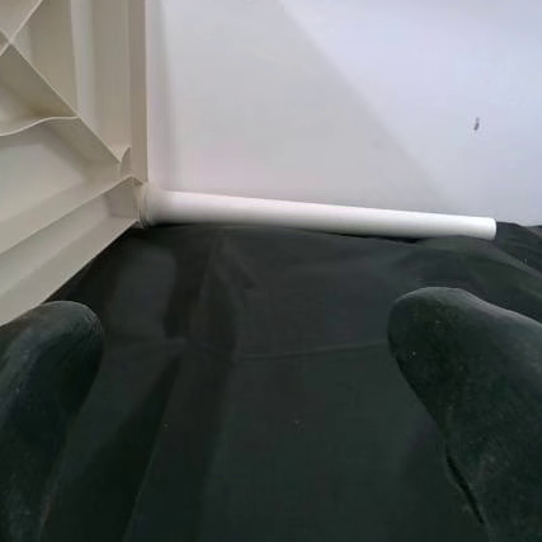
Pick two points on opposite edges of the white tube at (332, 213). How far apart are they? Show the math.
Physical size ≈ 36.7 cm
Edges: (142, 204), (495, 222)
Apparent size = sqrt((495 - 142)^2 + (222 - 204)^2) = 353 px
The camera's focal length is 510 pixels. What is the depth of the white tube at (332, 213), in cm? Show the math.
Distance = focal length * physical size / apparent size = 510 * 36.7 / 353 = 53.0 cm
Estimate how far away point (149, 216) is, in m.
0.55
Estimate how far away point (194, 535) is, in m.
0.18
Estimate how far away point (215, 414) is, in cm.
24.1
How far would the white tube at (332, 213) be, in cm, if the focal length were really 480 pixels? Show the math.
Distance = focal length * physical size / apparent size = 480 * 36.7 / 353 = 49.9 cm
